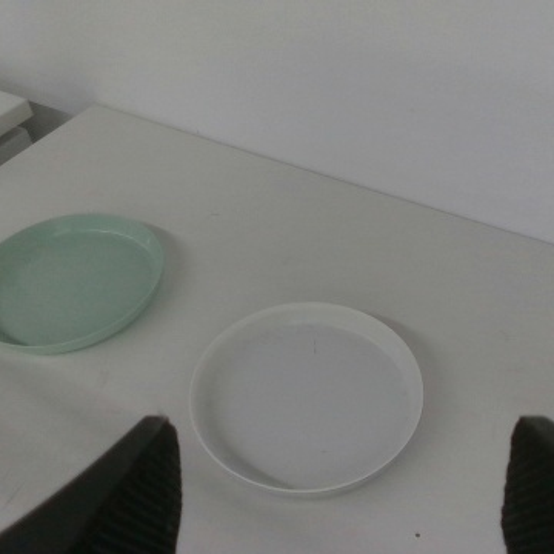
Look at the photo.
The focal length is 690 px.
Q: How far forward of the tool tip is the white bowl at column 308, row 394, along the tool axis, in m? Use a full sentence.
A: The fingertips would draw level with the white bowl at column 308, row 394 after a forward move of 0.395 m.
